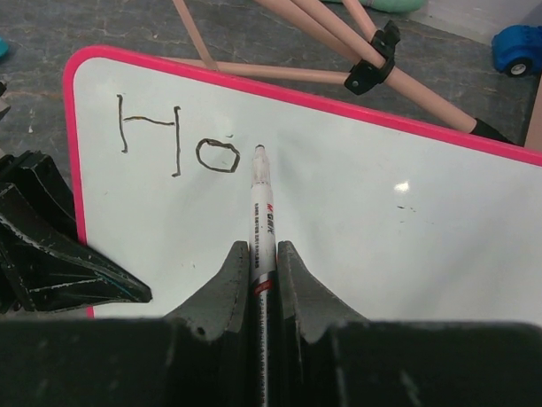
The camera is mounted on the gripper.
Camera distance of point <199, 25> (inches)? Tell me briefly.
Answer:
In this image, the depth of point <199, 25> is roughly 19.1 inches.
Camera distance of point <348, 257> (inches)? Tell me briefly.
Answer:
In this image, the depth of point <348, 257> is roughly 9.2 inches.
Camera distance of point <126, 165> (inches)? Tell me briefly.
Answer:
In this image, the depth of point <126, 165> is roughly 9.1 inches.
